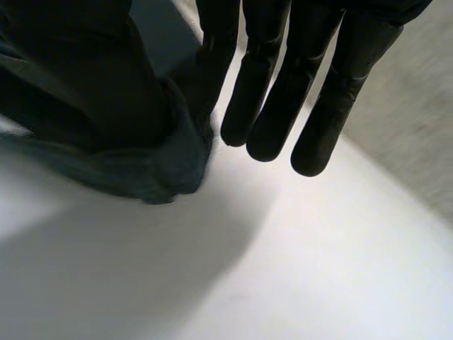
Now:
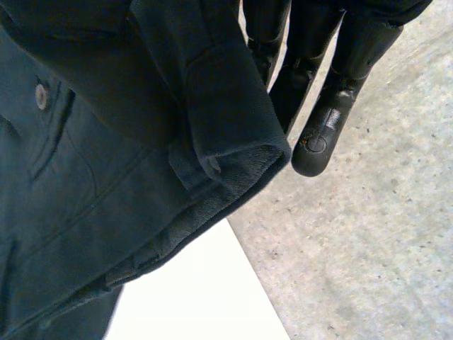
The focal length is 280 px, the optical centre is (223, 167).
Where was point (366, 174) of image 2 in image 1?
out of view
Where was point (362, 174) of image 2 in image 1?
out of view
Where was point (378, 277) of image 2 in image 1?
out of view
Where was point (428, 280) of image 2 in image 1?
out of view
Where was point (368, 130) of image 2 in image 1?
out of view
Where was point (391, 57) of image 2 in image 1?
out of view
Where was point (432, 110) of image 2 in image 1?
out of view
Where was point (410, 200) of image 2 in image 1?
out of view
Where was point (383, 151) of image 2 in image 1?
out of view
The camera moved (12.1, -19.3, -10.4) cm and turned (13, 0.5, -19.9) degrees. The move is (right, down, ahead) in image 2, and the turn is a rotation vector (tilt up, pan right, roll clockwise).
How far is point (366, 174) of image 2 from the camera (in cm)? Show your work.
Same point in image 1: out of view, so can't triangulate
Depth by eye ≈ 63.4 cm
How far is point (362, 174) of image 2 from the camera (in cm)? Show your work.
Same point in image 1: out of view, so can't triangulate
Depth by eye ≈ 63.8 cm
